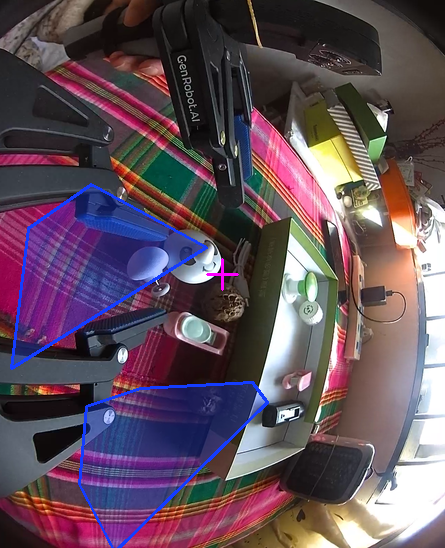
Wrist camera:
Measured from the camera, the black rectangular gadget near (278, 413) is 173 mm away.
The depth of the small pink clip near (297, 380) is 200 mm.
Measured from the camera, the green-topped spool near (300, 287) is 215 mm away.
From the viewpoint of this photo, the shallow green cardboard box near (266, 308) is 162 mm away.
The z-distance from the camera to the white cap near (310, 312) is 231 mm.
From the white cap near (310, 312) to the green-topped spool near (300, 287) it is 42 mm.
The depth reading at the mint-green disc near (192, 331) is 125 mm.
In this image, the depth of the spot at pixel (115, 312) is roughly 117 mm.
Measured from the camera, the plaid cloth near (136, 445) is 105 mm away.
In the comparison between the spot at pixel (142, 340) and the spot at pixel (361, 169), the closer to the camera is the spot at pixel (142, 340).
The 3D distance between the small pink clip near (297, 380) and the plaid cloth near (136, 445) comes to 176 mm.
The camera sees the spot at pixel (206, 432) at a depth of 142 mm.
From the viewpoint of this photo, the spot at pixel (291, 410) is 187 mm away.
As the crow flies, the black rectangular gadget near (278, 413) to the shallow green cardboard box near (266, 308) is 119 mm.
